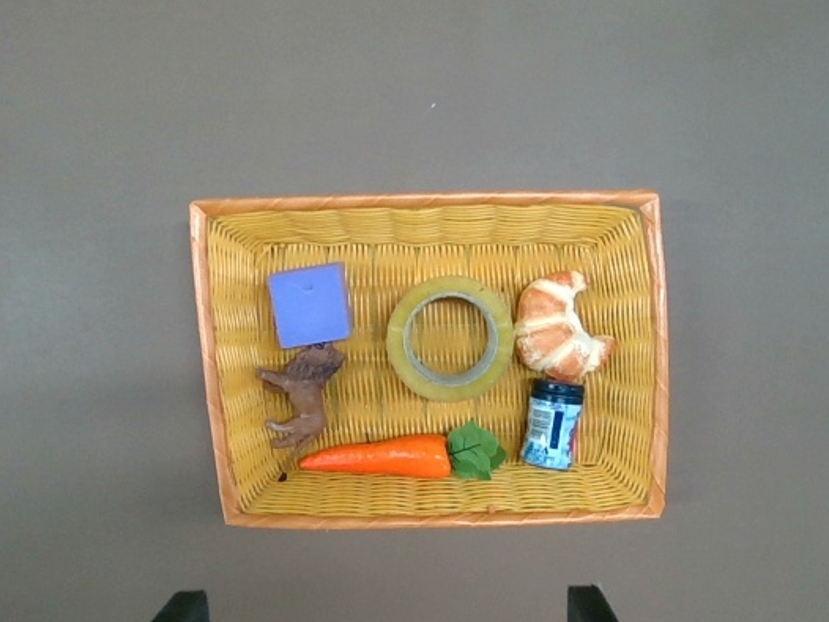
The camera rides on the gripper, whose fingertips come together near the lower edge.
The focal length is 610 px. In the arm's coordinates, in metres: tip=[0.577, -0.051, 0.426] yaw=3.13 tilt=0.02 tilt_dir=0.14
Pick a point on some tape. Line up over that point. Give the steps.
Tape: pixel (432, 385)
Going straight down, the gripper lands at: (422, 389)
Error right in the image ≈ 0.010 m
Error up in the image ≈ 0.005 m
Image right, in the arm's axes = (cos(yaw), sin(yaw)) = (cos(3.13), sin(3.13)) = (-1.000, 0.012)
Image up, in the arm's axes = (-sin(yaw), cos(yaw)) = (-0.012, -1.000)
Move = error right * image right + error up * image up = 0.010 * (-1.000, 0.012) + 0.005 * (-0.012, -1.000) = (-0.010, -0.005) m
New position = tip + move = (0.577, -0.051) + (-0.010, -0.005) = (0.567, -0.056) m
Length of the move = sqrt((-0.010)^2 + (-0.005)^2) = 0.011 m
Already lined up (within 0.02 m)? 0.011 < 0.02, so yes
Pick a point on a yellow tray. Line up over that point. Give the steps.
Yellow tray: pixel (498, 238)
Going straight down, the gripper lands at: (422, 389)
Error right in the image ≈ 0.072 m
Error up in the image ≈ 0.137 m
Image right, in the arm's axes = (cos(yaw), sin(yaw)) = (cos(3.13), sin(3.13)) = (-1.000, 0.012)
Image up, in the arm's axes = (-sin(yaw), cos(yaw)) = (-0.012, -1.000)
Move = error right * image right + error up * image up = 0.072 * (-1.000, 0.012) + 0.137 * (-0.012, -1.000) = (-0.074, -0.136) m
New position = tip + move = (0.577, -0.051) + (-0.074, -0.136) = (0.503, -0.187) m
Length of the move = sqrt((-0.074)^2 + (-0.136)^2) = 0.155 m
Already lined up (within 0.02 m)? 0.155 >= 0.02, so no
